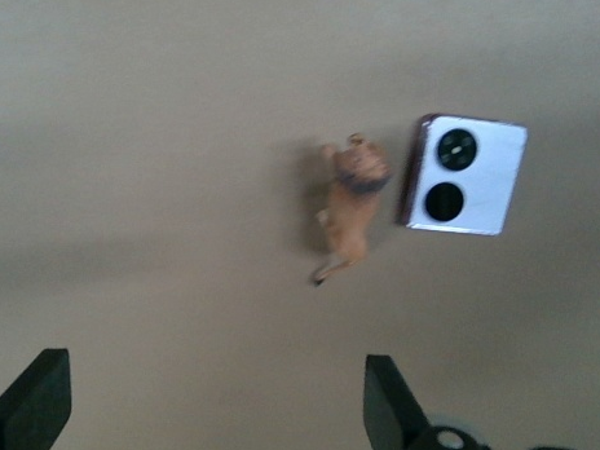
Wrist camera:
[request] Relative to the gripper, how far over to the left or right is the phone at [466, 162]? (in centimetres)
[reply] right 16.3cm
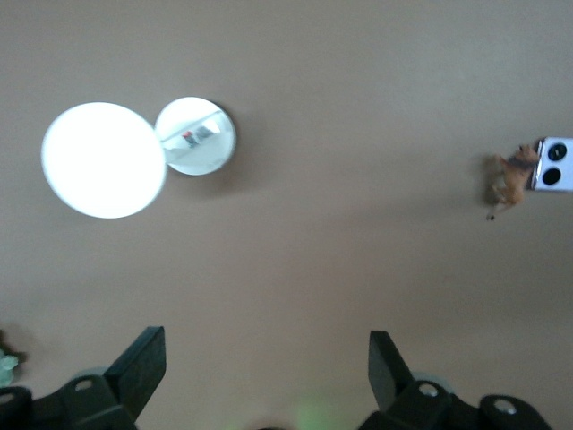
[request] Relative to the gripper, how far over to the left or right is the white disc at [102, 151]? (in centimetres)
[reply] left 17.9cm
